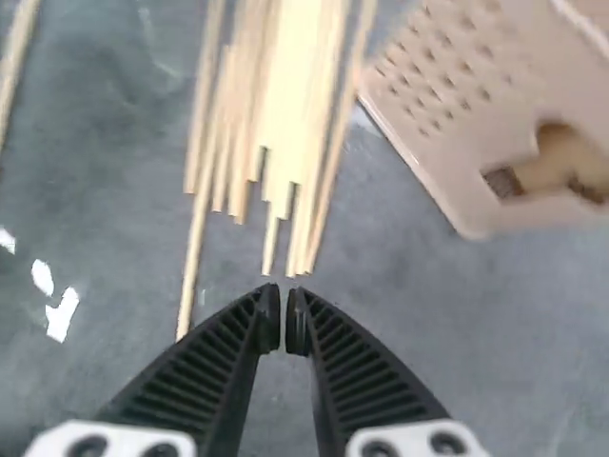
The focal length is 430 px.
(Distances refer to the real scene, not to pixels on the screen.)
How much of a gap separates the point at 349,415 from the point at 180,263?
198 mm

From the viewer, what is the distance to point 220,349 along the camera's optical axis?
10.4cm

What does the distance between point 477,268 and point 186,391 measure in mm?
250

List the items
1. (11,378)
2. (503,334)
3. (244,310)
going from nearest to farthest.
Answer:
(244,310) → (11,378) → (503,334)

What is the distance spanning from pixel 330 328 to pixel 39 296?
0.205 m

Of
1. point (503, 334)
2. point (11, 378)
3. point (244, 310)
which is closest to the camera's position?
point (244, 310)

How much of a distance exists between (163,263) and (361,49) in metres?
0.193

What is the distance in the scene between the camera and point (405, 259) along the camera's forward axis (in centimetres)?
28.8

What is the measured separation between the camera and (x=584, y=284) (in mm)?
312

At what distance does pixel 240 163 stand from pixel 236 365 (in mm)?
187

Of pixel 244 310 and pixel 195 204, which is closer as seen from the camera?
pixel 244 310

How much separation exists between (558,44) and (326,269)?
0.174m

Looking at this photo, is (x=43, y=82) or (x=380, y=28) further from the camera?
(x=380, y=28)

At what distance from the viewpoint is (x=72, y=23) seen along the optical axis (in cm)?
26.0

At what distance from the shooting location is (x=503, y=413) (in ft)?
0.951

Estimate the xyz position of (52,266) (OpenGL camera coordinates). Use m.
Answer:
(-0.150, -0.021, -0.246)

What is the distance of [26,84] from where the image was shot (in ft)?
0.827

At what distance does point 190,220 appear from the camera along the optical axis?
0.864 feet

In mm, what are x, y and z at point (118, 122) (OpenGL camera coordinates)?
(-118, 64, -260)

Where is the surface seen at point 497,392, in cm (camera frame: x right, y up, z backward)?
(12.3, -11.0, -29.0)

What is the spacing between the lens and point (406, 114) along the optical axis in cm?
26.0

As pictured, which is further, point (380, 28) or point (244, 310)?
point (380, 28)

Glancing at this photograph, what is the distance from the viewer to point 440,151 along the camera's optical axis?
0.257 m
